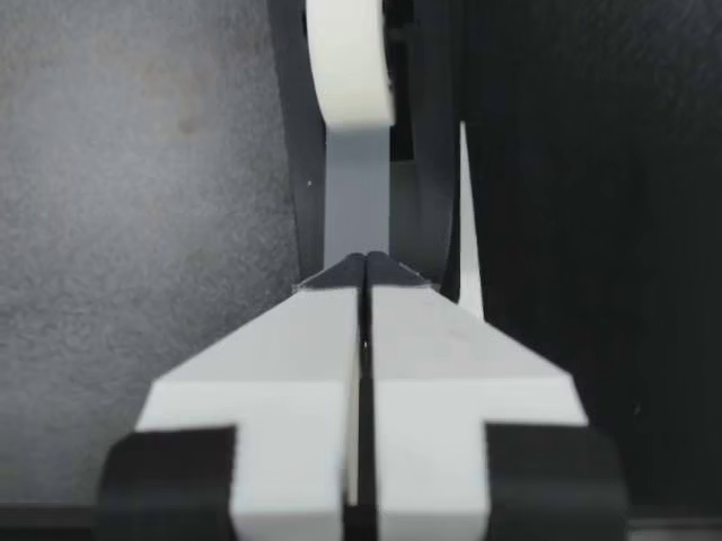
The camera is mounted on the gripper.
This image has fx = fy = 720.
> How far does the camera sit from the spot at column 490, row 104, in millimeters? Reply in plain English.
248 mm.
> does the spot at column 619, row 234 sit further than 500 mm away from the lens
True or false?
False
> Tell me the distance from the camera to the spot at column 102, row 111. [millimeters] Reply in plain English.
The spot at column 102, row 111 sits about 269 mm away.
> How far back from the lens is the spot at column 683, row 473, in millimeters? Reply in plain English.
Close to 254 mm.
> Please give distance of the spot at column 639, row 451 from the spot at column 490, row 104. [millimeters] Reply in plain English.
Just about 134 mm.
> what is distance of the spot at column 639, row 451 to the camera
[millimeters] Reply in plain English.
It's roughly 255 mm from the lens.
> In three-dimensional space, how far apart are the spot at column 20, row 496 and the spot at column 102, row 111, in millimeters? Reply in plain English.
About 161 mm apart.
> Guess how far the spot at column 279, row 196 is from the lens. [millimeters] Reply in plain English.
That's 262 mm.
